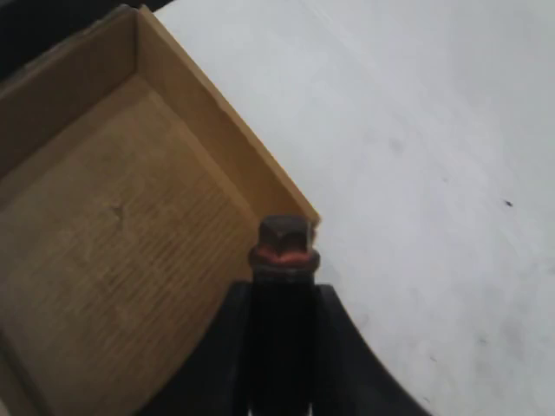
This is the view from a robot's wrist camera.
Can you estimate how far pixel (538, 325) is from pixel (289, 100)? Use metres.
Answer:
0.179 m
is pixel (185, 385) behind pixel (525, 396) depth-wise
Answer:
No
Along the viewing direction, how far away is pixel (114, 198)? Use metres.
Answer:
0.211 m
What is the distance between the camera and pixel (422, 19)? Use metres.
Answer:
0.308 m
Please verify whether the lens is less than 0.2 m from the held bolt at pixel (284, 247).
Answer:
Yes
